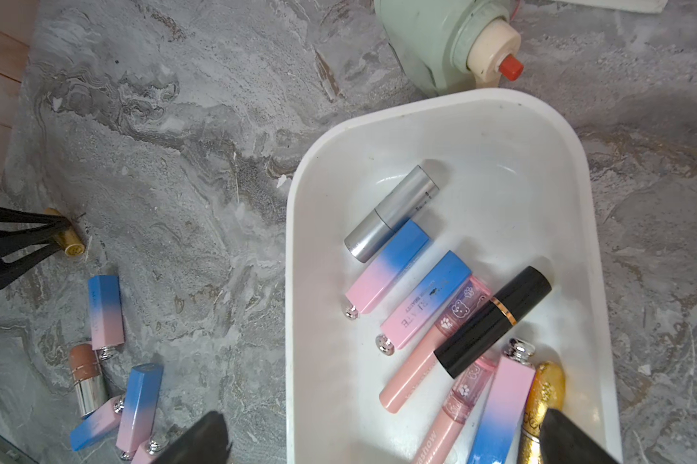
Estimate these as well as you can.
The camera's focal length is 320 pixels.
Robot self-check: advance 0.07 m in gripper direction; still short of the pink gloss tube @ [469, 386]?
yes
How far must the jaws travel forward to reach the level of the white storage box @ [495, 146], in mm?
150 mm
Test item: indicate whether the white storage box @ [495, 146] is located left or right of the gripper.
right
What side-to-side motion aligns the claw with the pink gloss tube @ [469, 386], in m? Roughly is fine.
right: 0.05 m
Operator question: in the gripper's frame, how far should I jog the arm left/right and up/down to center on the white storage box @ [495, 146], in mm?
right: 68 mm, up: 49 mm
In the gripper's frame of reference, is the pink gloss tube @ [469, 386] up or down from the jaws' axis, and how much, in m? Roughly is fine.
down: 0.08 m
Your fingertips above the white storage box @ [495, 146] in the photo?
no
